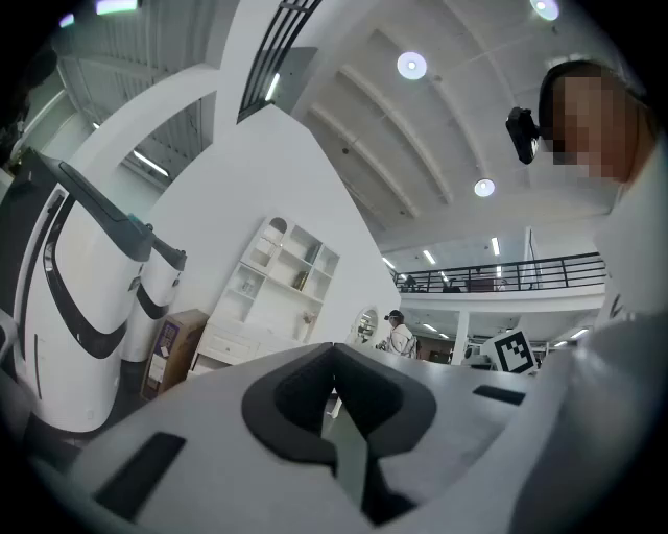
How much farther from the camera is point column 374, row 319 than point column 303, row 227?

Estimated 0.89 m.

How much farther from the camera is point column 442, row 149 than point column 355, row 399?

Estimated 3.65 m.

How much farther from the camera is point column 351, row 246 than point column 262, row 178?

Estimated 0.75 m.

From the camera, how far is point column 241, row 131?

Its depth is about 1.56 m.

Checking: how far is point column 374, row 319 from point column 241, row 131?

It comes to 3.54 m.

